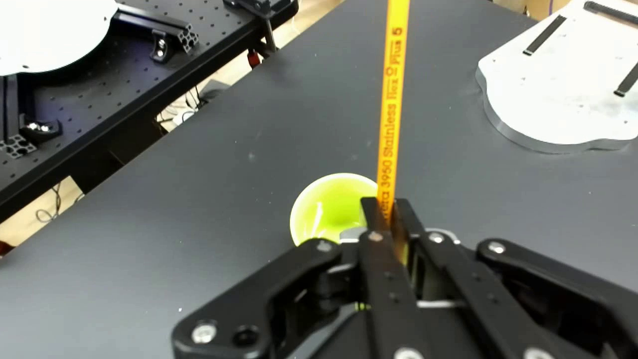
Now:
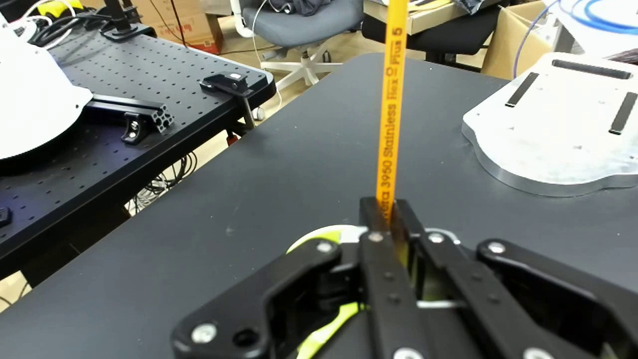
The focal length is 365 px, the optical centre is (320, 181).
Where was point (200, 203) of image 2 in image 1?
[226, 128]
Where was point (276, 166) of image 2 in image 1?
[295, 96]
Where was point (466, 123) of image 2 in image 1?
[480, 69]
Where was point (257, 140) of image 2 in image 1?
[278, 66]
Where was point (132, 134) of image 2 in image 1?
[160, 53]
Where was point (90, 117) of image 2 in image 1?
[117, 28]
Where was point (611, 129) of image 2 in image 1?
[616, 90]
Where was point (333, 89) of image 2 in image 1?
[356, 14]
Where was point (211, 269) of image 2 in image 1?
[237, 190]
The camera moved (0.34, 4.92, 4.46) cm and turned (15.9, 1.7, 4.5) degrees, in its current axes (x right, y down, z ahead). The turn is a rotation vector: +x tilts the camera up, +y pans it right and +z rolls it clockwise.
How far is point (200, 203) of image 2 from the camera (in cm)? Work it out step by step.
Same point in image 1: (226, 128)
Lens distortion: small
Without the rotation = (226, 128) rotated by (-15.9, -1.7, -4.5) degrees = (214, 238)
Shift in y = 238 - 203 = 35 px
Pixels from centre = 238 - 181 = 57 px
Depth = (focal length * move down - pixels from centre * move ahead) / shift = (365 * 4.92 - 57 * 4.46) / 35 = (1795.8 - 254.22) / 35 = 1541.58 / 35 = 44.0 cm
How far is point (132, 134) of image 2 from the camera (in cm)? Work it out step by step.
Same point in image 1: (160, 53)
Lens distortion: small
Without the rotation = (160, 53) rotated by (-15.9, -1.7, -4.5) degrees = (150, 171)
Shift in y = 171 - 134 = 37 px
Pixels from centre = 171 - 181 = -10 px
Depth = (focal length * move down - pixels from centre * move ahead) / shift = (365 * 4.92 - (-10) * 4.46) / 37 = (1795.8 - (-44.6)) / 37 = 1840.4 / 37 = 49.7 cm
